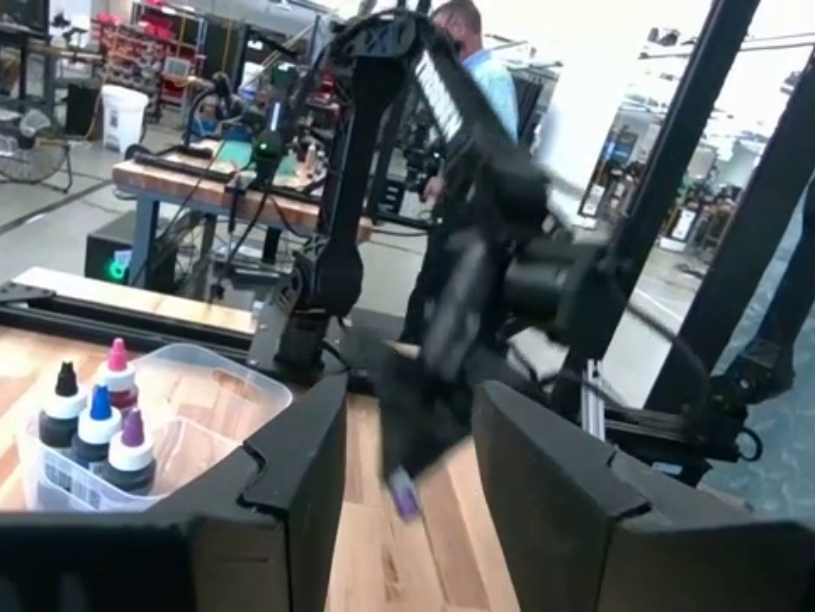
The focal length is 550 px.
### Is the width of the dark food coloring bottle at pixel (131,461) small enough for fingers that open to 5.3 cm?
Yes

### Assuming the camera doesn't move, which way should the white cap at pixel (97,432) be pushed sideways so it sits in the horizontal centre of the image?
Right

### Picture the camera frozen in place: which way must the dark food coloring bottle move to reach the horizontal centre of the image?
Right

